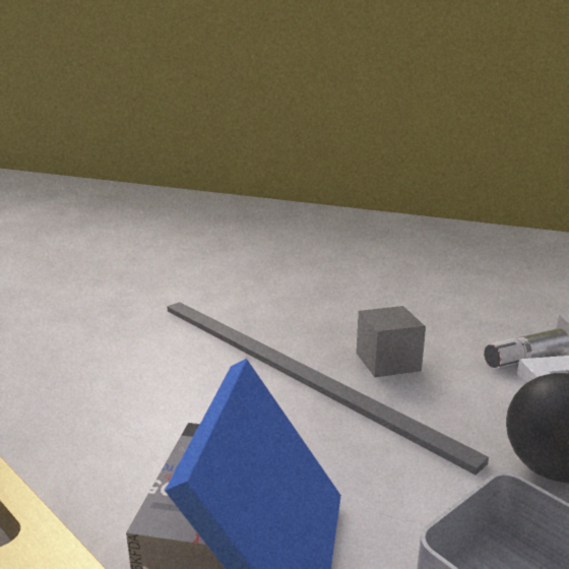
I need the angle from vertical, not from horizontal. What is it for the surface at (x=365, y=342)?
0°.
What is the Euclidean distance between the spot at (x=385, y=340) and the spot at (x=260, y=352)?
9.4cm.
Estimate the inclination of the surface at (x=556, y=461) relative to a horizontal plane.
83°.
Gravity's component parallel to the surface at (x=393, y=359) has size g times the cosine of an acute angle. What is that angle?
0°.
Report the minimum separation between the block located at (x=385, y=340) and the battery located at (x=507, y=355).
4.9cm.
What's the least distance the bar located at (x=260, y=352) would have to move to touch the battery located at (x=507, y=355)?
9.6cm.
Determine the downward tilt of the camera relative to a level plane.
22°.
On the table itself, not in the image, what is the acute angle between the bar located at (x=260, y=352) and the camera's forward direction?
44°.
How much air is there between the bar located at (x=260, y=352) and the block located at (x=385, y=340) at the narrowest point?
2.8cm.
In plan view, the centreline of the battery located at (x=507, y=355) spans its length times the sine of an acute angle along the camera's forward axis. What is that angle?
23°.
